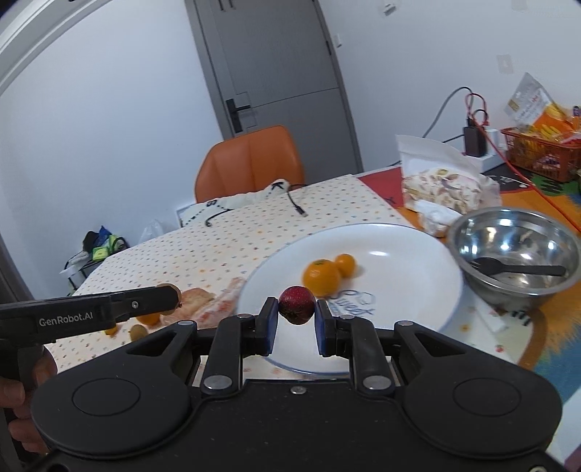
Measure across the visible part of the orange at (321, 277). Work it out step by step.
True span ≈ 3.8 cm
Edges: (309, 265), (336, 291)
Span in the image = √((336 − 309)² + (291 − 265)²) = 37 px
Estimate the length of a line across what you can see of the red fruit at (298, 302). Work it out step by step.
True span ≈ 1.8 cm
Edges: (285, 318), (309, 290)
Span in the image = √((309 − 285)² + (318 − 290)²) = 37 px
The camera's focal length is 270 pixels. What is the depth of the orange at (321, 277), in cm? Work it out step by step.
Distance from the camera = focal length × true span ÷ span in the image = 270 × 3.8 ÷ 37 = 27.7 cm
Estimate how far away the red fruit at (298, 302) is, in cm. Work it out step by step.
Distance from the camera = focal length × true span ÷ span in the image = 270 × 1.8 ÷ 37 = 13.1 cm
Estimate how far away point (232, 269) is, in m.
0.386
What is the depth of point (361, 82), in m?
1.380
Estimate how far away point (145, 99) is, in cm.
144.8
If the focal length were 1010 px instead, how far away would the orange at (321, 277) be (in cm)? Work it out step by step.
Distance from the camera = focal length × true span ÷ span in the image = 1010 × 3.8 ÷ 37 = 103.7 cm
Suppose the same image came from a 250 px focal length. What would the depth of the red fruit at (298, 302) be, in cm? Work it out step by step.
Distance from the camera = focal length × true span ÷ span in the image = 250 × 1.8 ÷ 37 = 12.2 cm
